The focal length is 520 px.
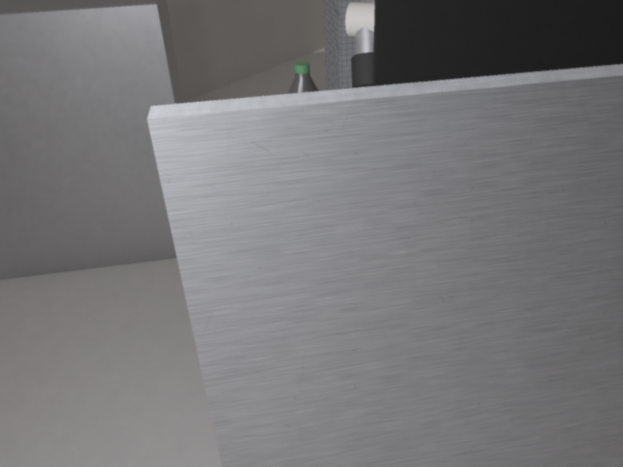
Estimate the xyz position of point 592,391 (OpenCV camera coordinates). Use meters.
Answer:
(0.235, 0.133, 0.438)

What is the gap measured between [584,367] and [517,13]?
2.075 feet

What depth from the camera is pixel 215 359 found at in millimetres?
350

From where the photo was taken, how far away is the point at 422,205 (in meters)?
0.31

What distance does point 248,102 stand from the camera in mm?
274

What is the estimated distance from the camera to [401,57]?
2.611 feet

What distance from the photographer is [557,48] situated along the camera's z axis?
2.970 ft

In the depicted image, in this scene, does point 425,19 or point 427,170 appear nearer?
point 427,170

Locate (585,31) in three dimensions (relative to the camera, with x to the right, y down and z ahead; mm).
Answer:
(476, -352, 910)

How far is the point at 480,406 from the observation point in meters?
0.42

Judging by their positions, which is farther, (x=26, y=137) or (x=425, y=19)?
(x=26, y=137)

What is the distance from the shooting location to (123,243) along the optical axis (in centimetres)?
215.1

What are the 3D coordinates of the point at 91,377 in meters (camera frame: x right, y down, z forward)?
(-0.706, 0.461, 1.680)

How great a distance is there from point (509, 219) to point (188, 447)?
1.35 m

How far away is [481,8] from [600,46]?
28.9 centimetres

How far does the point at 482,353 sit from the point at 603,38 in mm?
801

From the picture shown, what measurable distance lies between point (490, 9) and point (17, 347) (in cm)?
179.3

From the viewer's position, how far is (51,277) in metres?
2.15

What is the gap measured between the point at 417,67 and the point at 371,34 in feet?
0.83

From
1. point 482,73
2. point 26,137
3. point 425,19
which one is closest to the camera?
point 425,19

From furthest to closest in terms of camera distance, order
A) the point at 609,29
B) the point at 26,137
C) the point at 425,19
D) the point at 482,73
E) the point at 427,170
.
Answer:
the point at 26,137 → the point at 609,29 → the point at 482,73 → the point at 425,19 → the point at 427,170

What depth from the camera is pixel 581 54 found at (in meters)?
0.93

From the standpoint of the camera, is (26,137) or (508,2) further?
(26,137)
